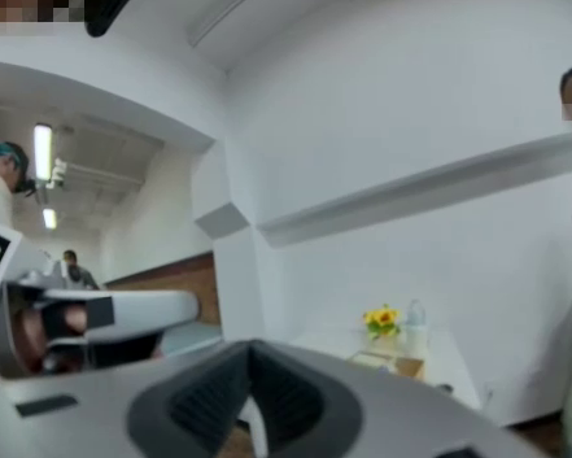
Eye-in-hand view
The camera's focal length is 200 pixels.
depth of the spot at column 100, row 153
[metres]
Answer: 2.011m.
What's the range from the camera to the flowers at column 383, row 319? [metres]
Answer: 0.758m.
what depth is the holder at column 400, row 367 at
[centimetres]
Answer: 45.6cm.
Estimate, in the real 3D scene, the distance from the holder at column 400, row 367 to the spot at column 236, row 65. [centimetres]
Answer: 234.9cm.
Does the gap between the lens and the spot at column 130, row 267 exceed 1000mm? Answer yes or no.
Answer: Yes.
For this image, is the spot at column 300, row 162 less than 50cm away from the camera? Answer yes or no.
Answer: No.
